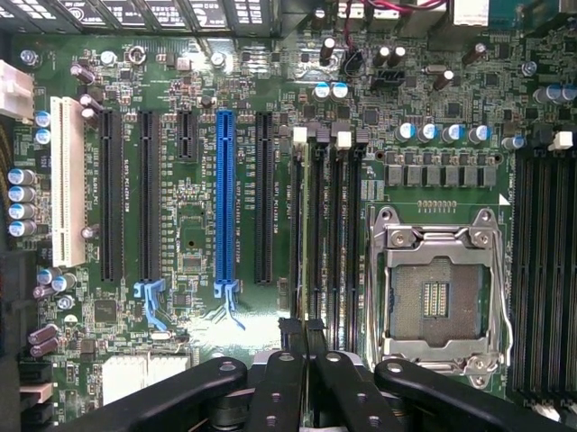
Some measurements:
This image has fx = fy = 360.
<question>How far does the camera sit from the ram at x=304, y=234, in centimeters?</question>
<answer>19.2 centimeters.</answer>
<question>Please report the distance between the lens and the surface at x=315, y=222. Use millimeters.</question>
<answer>196 millimeters.</answer>
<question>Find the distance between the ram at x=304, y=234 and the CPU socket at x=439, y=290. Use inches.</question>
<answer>3.2 inches.</answer>
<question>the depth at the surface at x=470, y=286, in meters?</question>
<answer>0.197 meters.</answer>
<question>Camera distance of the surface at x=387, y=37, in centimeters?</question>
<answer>19.2 centimeters.</answer>
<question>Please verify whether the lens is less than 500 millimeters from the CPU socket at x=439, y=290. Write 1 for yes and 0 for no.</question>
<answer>1</answer>
